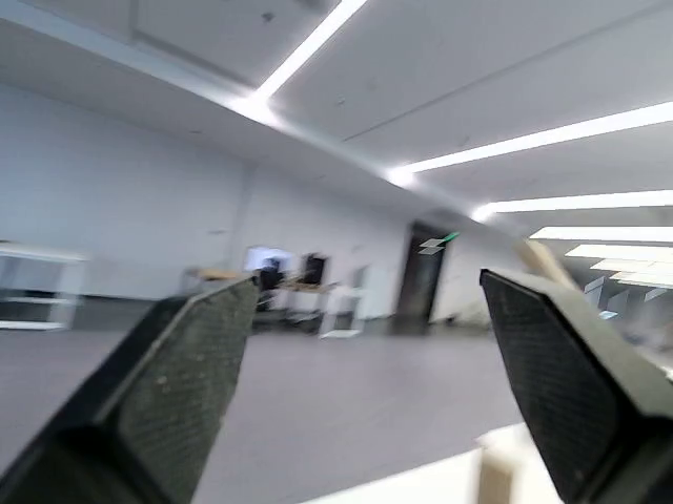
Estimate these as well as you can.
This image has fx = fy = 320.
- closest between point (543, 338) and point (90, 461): point (90, 461)
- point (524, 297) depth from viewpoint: 73 millimetres
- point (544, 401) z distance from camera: 65 millimetres
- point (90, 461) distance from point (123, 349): 17 millimetres
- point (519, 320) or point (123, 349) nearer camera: point (123, 349)
